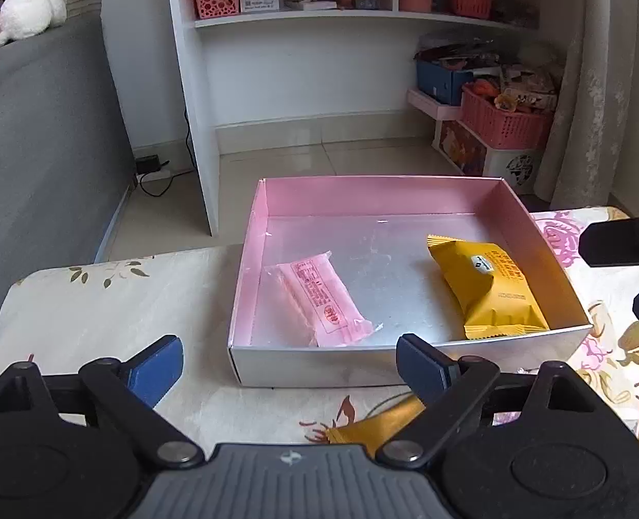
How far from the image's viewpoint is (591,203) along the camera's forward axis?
0.776 meters

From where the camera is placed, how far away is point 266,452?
6.1cm

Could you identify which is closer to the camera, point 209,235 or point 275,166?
point 209,235

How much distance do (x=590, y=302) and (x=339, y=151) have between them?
955 mm

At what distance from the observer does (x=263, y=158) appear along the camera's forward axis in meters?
1.122

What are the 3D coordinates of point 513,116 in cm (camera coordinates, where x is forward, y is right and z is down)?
(78.4, 46.7, -33.3)

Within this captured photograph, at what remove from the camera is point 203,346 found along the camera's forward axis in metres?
0.271

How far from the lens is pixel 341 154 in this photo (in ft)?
3.737

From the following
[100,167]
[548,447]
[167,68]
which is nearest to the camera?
[548,447]

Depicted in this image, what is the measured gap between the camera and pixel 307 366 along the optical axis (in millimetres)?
228

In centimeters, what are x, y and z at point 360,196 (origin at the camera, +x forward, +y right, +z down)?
(37.2, 4.1, -6.2)

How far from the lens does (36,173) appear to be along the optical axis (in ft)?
1.573

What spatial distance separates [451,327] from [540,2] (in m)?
1.074

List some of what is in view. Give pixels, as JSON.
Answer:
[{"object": "box", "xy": [390, 373]}]

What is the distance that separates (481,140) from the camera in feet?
2.990

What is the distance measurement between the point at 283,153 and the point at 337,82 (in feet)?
0.909

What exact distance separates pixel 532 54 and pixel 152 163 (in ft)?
3.708

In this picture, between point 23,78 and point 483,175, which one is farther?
point 483,175
